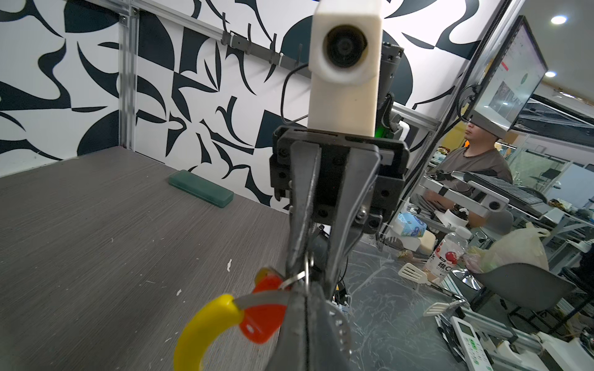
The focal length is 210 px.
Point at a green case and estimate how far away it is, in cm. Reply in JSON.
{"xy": [184, 181], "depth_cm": 66.1}
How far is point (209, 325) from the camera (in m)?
0.100
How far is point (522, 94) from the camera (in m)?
0.597
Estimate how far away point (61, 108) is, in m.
0.569
